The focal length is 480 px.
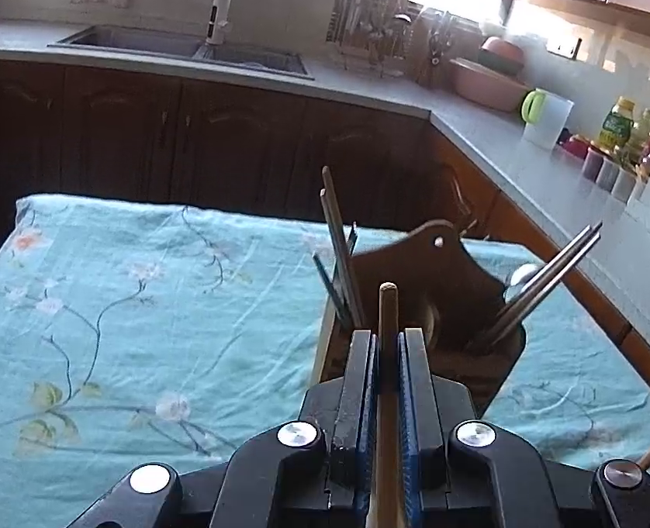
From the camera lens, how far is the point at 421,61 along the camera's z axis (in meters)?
1.606

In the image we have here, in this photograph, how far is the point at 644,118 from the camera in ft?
3.542

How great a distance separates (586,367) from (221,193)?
3.653 ft

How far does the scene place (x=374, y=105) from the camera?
50.87 inches

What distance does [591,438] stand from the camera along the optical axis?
42.5 centimetres

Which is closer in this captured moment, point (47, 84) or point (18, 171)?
point (47, 84)

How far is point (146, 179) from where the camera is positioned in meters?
1.316

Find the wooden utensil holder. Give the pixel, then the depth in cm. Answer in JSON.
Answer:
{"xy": [451, 303], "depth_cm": 37.0}

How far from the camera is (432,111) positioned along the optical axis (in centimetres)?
132.0

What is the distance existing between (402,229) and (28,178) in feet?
3.832

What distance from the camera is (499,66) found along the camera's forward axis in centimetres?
160.8

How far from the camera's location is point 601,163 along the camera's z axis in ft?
3.493

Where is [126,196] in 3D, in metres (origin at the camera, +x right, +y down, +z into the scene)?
(-0.596, -0.188, 1.332)

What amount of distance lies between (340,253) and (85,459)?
25.0 centimetres

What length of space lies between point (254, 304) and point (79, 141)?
1.013 meters

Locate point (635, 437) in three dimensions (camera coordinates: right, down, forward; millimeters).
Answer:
(338, 205, 429)

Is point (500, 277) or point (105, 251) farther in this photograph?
point (500, 277)

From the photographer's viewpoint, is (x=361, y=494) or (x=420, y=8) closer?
(x=361, y=494)
